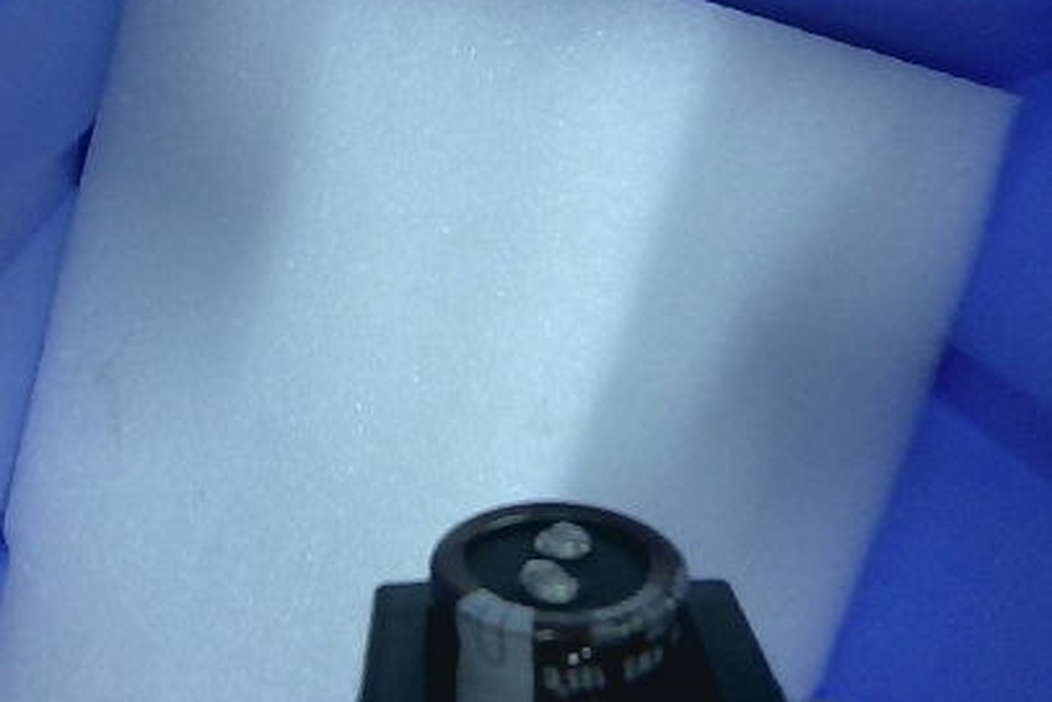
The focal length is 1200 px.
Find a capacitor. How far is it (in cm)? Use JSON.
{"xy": [555, 594], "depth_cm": 13.7}
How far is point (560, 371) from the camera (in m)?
0.257
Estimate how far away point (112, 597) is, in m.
0.257
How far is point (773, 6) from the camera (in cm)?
24.4
